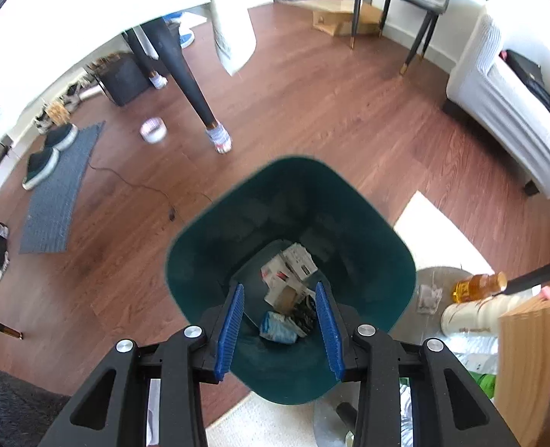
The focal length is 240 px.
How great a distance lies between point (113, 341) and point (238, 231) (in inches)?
18.41

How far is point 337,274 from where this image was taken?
17.26 inches

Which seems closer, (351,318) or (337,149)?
(351,318)

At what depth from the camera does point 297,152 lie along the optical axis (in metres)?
0.630

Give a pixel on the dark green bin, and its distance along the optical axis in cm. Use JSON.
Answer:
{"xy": [210, 243], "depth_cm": 29.3}

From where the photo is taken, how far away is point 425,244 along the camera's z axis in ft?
1.702

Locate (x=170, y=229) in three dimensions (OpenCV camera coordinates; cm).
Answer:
(-26.2, 1.5, 54.8)

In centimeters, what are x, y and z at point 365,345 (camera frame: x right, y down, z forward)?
(3.0, 4.1, 6.6)

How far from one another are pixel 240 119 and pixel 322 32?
35.71 inches

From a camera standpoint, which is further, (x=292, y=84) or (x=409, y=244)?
(x=292, y=84)

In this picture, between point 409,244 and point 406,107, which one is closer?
point 409,244

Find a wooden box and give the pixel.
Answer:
(529, 350)

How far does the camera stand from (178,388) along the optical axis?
0.047 meters

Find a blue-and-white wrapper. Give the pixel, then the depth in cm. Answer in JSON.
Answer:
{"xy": [279, 326], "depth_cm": 43.2}

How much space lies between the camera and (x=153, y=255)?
0.522 metres

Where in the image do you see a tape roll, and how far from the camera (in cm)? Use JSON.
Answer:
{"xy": [153, 130], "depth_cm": 64.5}

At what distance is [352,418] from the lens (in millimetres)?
228

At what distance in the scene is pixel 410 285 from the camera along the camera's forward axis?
0.218 meters

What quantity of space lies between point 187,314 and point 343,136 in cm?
63.9

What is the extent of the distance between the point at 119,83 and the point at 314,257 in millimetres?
963

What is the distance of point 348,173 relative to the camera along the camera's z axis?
60.1 cm
